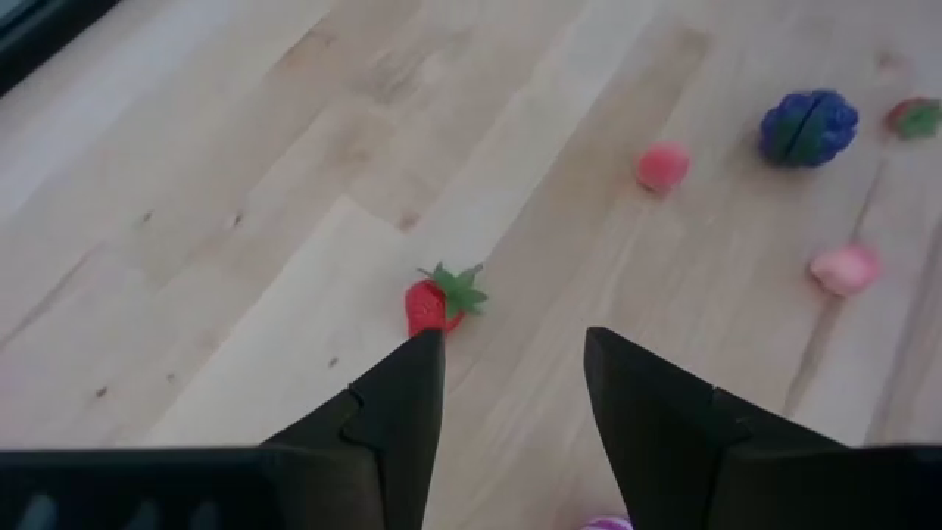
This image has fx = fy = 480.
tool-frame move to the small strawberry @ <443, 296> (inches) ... 1.0 left, 1.6 down and 5.0 forward
